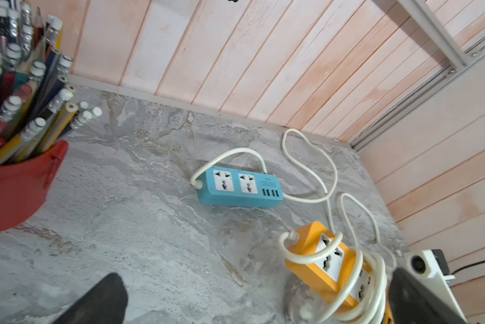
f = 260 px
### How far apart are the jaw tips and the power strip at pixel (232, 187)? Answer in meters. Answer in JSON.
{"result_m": 0.330}

